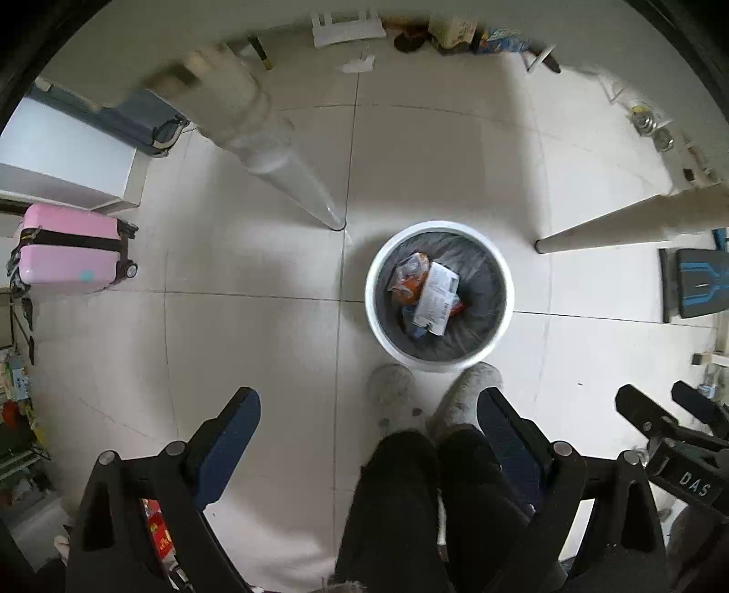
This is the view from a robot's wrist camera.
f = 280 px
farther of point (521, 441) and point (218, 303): point (218, 303)
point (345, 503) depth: 0.744 m
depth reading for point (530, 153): 0.655 m
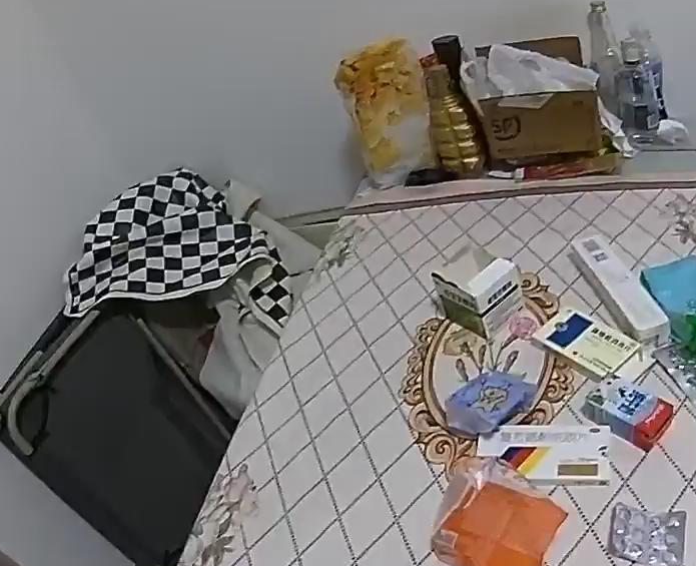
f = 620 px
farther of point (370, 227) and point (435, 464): point (370, 227)
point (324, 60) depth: 1.304 m
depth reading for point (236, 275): 1.416 m
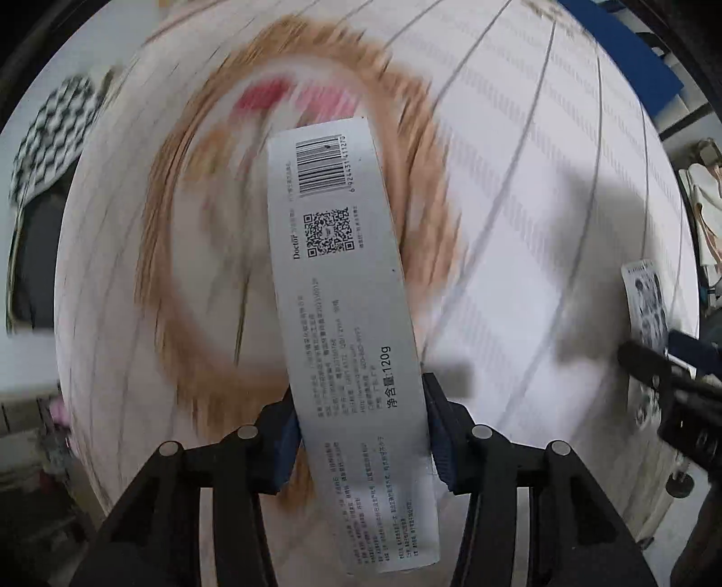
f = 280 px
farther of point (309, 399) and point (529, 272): point (529, 272)
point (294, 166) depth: 0.096 m
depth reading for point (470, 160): 0.130 m
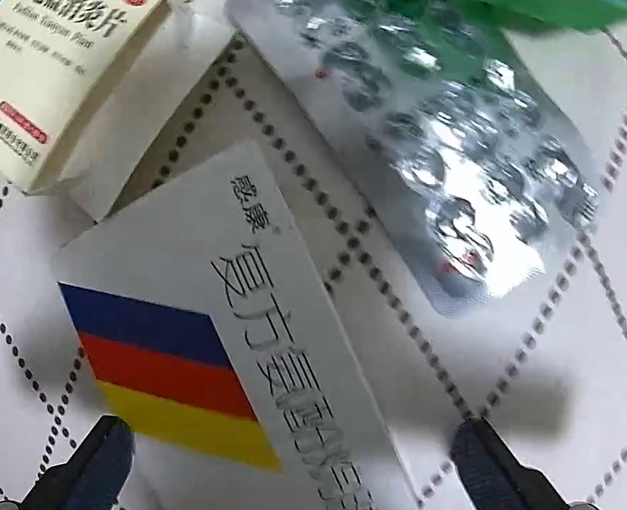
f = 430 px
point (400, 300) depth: 0.110 m
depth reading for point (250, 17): 0.113 m
